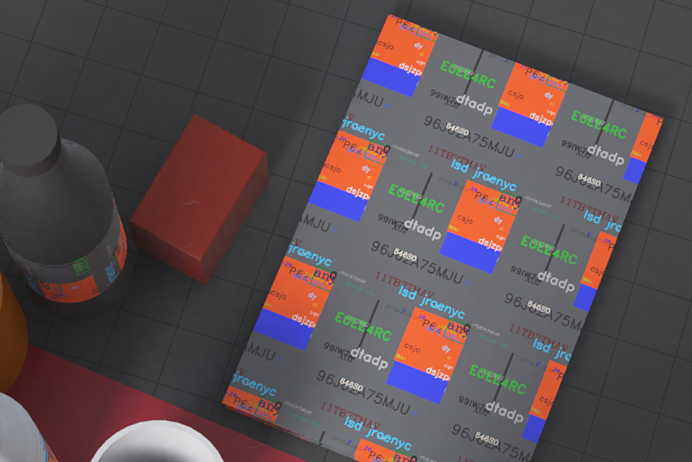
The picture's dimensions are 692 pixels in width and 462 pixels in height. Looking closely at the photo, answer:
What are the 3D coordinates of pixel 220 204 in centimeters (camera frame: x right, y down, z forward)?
(-6.7, -1.4, 126.2)

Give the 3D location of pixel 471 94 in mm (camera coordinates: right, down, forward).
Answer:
(70, -76, 1322)

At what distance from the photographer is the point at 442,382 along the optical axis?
127.6 cm

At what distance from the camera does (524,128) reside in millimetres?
1317

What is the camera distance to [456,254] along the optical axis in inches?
51.03

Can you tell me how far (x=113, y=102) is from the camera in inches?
52.42

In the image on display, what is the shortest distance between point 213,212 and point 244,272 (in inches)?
2.20

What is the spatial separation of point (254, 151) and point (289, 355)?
0.112 metres

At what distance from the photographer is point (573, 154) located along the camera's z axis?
1.312 meters

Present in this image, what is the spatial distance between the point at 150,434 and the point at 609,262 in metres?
0.279

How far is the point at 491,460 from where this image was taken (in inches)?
49.77

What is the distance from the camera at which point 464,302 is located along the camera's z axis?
50.73 inches

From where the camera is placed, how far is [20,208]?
3.733ft

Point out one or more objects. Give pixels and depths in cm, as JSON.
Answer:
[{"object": "block", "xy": [200, 198], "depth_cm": 126.3}]

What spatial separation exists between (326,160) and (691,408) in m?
0.242
